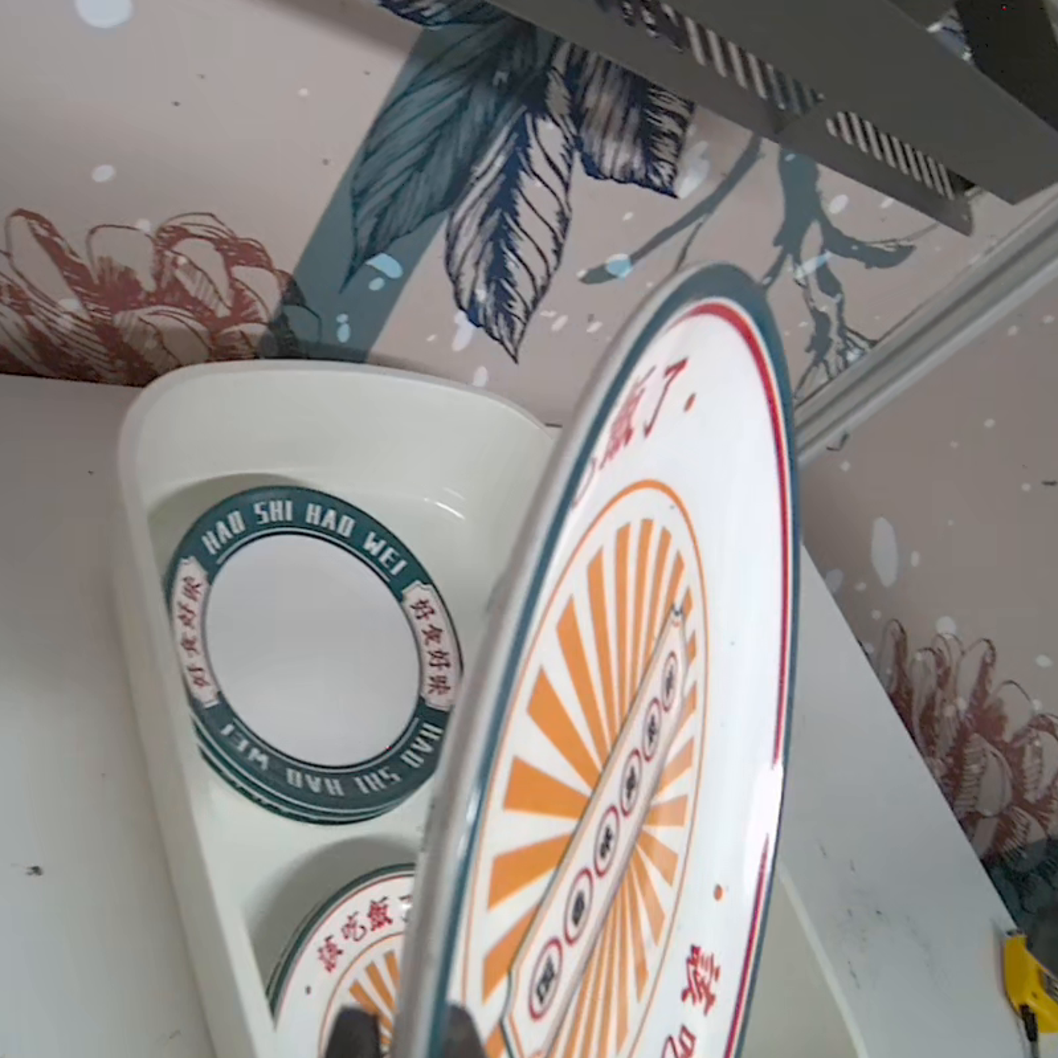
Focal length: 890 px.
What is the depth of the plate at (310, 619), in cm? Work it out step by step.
Actual size ≈ 18.4 cm
Edge pixels: (271, 485), (363, 820)
Size in the image = √((363 − 271)² + (820 − 485)²) = 347 px
Distance from the camera = focal length × actual size ÷ size in the image = 890 × 18.4 ÷ 347 = 47.2 cm
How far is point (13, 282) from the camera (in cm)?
47.9
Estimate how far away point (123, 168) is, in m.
0.45
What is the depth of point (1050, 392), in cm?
79.7
